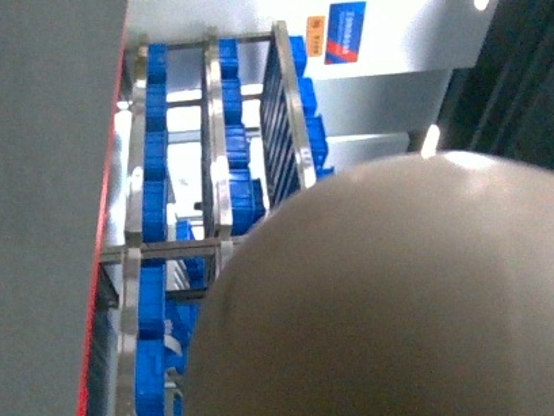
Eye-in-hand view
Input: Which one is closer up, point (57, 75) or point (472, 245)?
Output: point (472, 245)
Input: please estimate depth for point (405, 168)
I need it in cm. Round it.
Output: 9
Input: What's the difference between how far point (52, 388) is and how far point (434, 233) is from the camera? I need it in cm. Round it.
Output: 39
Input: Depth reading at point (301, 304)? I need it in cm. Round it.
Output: 7
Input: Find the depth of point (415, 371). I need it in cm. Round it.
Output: 7
